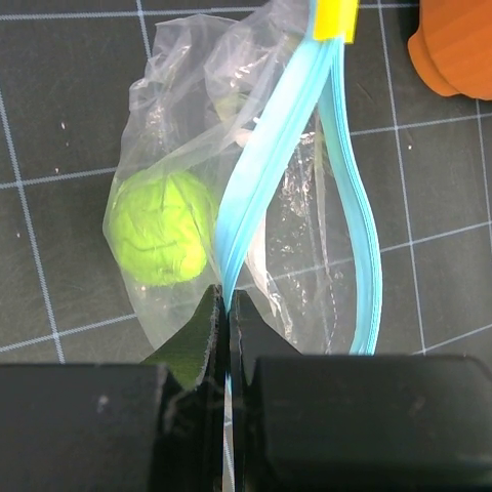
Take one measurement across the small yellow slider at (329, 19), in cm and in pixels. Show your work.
Real size: about 1.1 cm
Edges: (315, 18), (356, 21)
Apparent size = sqrt((356 - 315)^2 + (21 - 18)^2) = 41 px
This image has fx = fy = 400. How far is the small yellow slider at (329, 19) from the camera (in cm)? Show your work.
Distance = focal length * real size / apparent size = 400 * 1.1 / 41 = 10.7 cm
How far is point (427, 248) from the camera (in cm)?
38.7
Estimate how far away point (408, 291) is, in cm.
38.3
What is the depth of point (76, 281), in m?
0.285
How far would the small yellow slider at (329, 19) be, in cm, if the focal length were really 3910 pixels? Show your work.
Distance = focal length * real size / apparent size = 3910 * 1.1 / 41 = 104.9 cm
